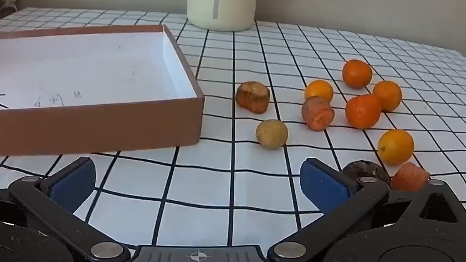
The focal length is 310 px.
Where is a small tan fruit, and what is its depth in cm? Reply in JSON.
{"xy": [272, 132], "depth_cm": 25.6}
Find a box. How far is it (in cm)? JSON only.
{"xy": [93, 89], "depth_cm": 33.9}
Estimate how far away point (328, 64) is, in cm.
45.8
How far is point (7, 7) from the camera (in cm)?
69.4
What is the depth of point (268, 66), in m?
0.436
